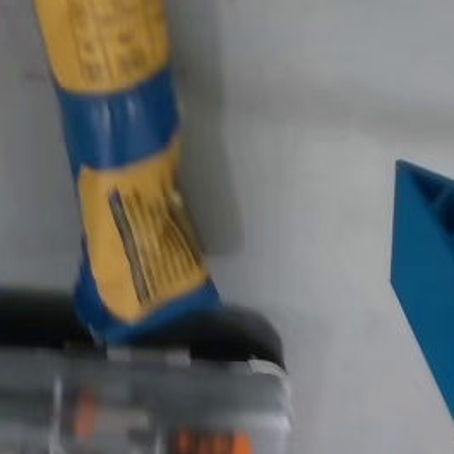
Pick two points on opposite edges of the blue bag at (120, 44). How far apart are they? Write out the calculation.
True span: about 3.1 cm
Edges: (48, 58), (168, 36)
Span in pixels = sqrt((168 - 48)^2 + (58 - 36)^2) = 122 px
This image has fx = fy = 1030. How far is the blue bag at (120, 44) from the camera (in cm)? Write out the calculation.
Depth = focal length * true span / span in pixels = 1030 * 3.1 / 122 = 26.2 cm
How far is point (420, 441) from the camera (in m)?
0.350
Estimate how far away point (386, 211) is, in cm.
31.3
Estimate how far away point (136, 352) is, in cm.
31.8
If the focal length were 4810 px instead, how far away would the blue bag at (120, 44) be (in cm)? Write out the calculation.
Depth = focal length * true span / span in pixels = 4810 * 3.1 / 122 = 122.2 cm
